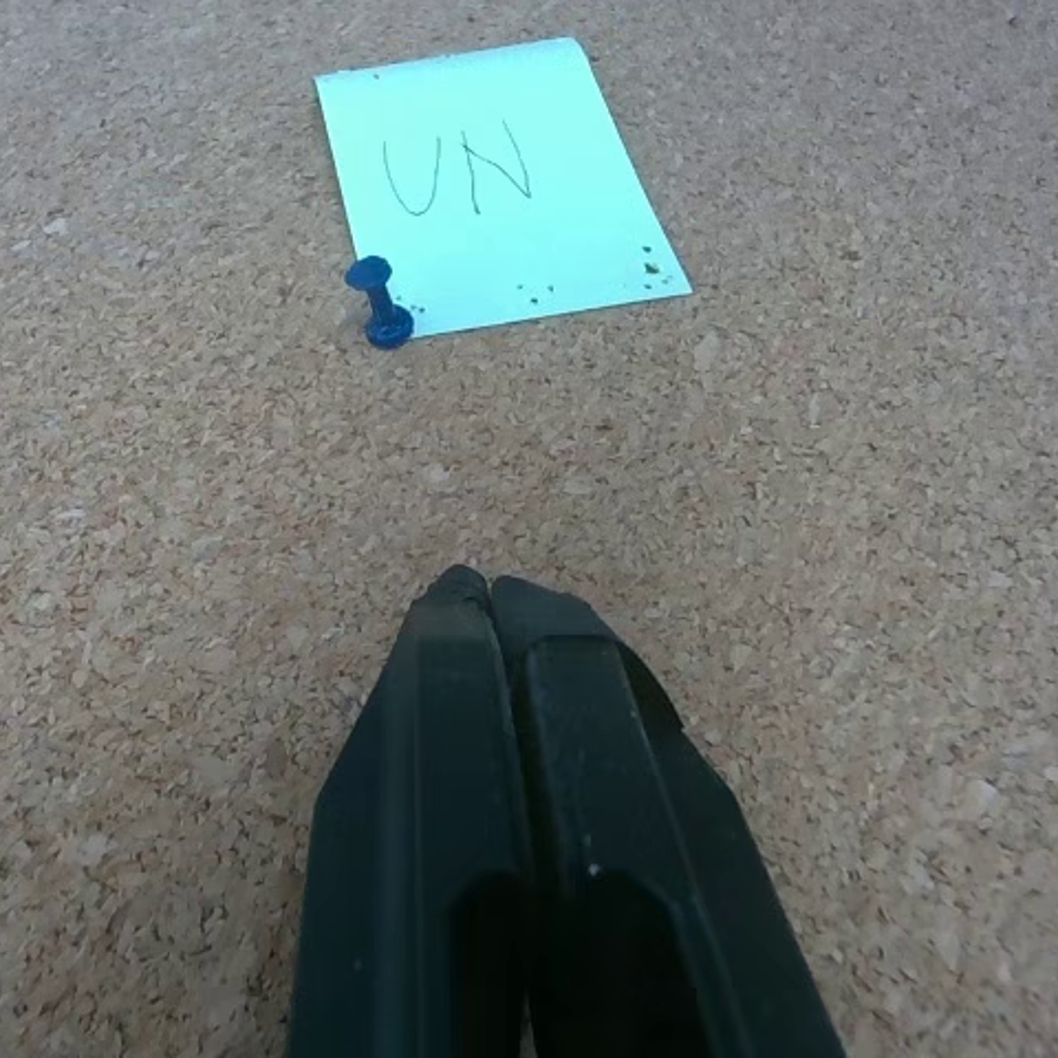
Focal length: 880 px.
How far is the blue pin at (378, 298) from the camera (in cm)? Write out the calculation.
Real span ≈ 1.4 cm
Endpoints: (364, 259), (396, 346)
Span in pixels = sqrt((396 - 364)^2 + (346 - 259)^2) = 93 px
Depth = focal length * real span / span in pixels = 880 * 1.4 / 93 = 13.2 cm
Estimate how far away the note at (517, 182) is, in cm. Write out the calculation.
Real span ≈ 5.2 cm
Endpoints: (345, 210), (630, 164)
Span in pixels = sqrt((630 - 345)^2 + (210 - 164)^2) = 289 px
Depth = focal length * real span / span in pixels = 880 * 5.2 / 289 = 15.8 cm
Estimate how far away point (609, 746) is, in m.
0.07
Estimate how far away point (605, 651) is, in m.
0.08
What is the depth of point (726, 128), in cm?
16.2
